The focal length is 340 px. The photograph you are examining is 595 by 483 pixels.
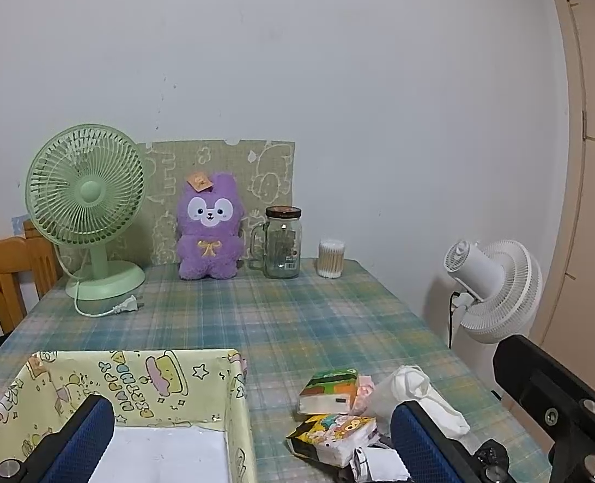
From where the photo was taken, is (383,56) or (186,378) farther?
(383,56)

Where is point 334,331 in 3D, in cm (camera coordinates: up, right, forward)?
(-13.5, 5.8, 49.6)

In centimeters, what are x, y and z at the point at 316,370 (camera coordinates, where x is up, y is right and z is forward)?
(-16.0, 2.6, 39.9)

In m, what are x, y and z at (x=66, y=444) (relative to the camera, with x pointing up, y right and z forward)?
(-0.052, -0.060, 0.061)

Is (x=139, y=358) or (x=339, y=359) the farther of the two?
(x=339, y=359)

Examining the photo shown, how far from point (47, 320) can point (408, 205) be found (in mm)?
856

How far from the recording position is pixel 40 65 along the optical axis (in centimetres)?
52.1

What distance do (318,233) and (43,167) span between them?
607mm

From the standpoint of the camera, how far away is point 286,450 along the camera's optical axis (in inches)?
10.71

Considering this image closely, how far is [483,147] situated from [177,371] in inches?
38.90

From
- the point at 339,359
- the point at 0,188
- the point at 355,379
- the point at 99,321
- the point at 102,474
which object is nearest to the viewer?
the point at 102,474

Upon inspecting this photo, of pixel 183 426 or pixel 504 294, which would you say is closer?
pixel 183 426

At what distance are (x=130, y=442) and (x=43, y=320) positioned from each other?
352 mm

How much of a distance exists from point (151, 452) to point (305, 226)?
623 millimetres

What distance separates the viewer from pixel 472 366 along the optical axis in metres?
1.141

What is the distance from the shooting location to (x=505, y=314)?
688 millimetres

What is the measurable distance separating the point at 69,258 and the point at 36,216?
0.902ft

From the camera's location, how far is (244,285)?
0.641 metres

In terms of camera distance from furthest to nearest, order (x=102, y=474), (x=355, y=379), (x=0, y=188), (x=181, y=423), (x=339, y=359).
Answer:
1. (x=0, y=188)
2. (x=339, y=359)
3. (x=355, y=379)
4. (x=181, y=423)
5. (x=102, y=474)

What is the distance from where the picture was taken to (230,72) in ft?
2.161

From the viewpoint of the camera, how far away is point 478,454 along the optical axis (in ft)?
0.738

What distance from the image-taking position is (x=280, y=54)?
2.212 feet

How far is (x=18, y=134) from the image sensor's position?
0.547m
